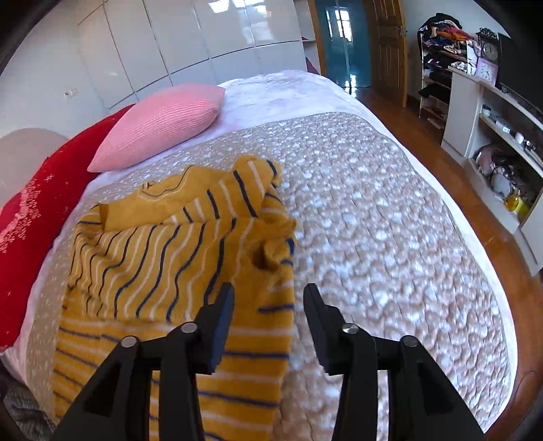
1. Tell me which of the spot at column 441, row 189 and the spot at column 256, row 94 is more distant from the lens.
The spot at column 256, row 94.
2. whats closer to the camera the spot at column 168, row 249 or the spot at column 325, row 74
The spot at column 168, row 249.
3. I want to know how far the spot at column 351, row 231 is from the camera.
0.214 metres.
